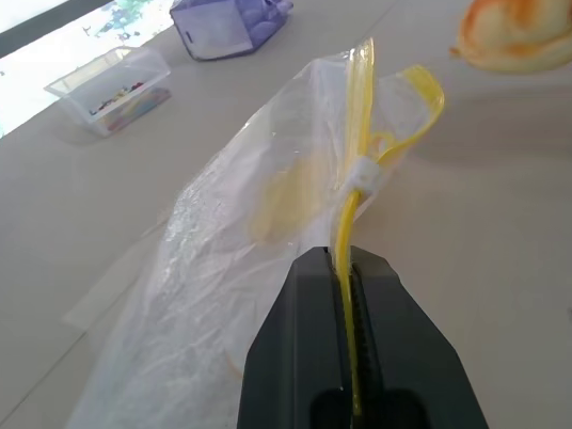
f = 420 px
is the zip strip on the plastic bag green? No, it's yellow.
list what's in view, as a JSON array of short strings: ["clear plastic zip bag", "black gripper", "clear plastic tub with small colourful items", "purple and white package", "golden-brown bread-like item", "pale tabletop"]
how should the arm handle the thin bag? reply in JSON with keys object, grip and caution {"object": "clear plastic bag", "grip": "pinch firmly along the zip edge", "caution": "move slowly so the thin film doesn't tear or snag"}
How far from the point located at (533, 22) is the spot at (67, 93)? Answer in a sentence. The straight-line distance between the spot at (67, 93) and the point located at (533, 22) is 16.9 inches.
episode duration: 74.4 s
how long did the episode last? The episode lasted 74.4 s.
